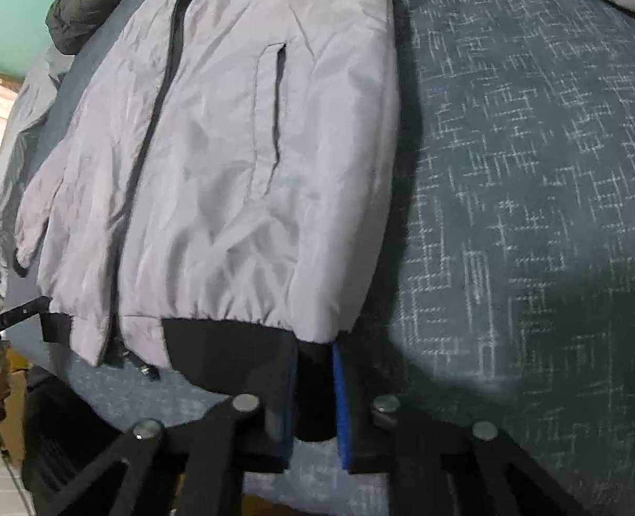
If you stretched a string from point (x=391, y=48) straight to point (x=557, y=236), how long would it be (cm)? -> 12.4
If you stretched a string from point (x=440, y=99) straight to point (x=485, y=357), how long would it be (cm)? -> 12.4
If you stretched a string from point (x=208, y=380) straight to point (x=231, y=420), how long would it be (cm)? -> 10.1
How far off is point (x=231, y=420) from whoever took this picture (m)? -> 0.070
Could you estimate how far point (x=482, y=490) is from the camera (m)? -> 0.047
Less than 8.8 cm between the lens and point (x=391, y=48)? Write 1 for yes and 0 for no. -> 0
